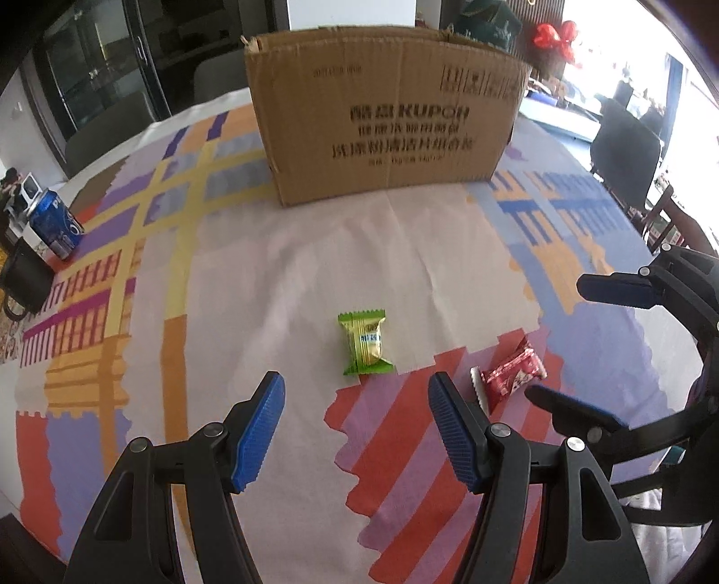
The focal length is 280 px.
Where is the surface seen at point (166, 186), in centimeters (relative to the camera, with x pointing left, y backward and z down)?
(25.5, -28.0, -15.9)

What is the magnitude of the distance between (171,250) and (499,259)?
305mm

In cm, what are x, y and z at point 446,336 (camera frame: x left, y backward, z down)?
(-6.2, -18.2, 2.1)

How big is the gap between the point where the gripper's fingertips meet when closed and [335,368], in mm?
44

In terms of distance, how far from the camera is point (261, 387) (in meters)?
0.101

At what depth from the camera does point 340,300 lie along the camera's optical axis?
0.641 feet

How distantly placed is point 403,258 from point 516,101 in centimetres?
18.7

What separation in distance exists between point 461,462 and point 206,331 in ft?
0.613

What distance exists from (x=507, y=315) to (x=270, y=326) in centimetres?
17.5

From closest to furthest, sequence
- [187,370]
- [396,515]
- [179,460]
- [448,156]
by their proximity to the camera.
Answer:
[179,460] → [396,515] → [187,370] → [448,156]

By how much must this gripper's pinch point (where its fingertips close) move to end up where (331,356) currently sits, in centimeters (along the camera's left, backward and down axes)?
(1.6, -4.6, -0.2)

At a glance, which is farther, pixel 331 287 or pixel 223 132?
pixel 223 132

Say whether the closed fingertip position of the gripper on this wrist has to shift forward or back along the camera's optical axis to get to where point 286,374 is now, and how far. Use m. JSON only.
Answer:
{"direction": "forward", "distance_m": 0.040}

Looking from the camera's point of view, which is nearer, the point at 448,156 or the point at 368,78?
the point at 368,78

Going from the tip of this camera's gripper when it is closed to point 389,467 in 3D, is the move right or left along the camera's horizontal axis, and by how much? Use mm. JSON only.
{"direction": "right", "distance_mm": 20}

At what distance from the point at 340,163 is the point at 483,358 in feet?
0.617

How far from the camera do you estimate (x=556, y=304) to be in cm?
19.2

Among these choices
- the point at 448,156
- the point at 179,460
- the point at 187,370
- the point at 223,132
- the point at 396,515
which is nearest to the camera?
the point at 179,460

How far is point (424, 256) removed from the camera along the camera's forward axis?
213 millimetres

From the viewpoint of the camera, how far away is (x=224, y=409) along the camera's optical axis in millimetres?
159

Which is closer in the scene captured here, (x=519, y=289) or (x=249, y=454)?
(x=249, y=454)

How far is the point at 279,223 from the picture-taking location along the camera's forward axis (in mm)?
232

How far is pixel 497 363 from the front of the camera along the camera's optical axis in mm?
171

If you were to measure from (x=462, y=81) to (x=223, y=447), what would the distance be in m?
0.261

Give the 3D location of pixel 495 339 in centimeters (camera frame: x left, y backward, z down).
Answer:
(-10.0, -18.0, 2.4)

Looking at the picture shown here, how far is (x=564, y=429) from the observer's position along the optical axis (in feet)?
0.289

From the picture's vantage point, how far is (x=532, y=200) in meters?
0.254
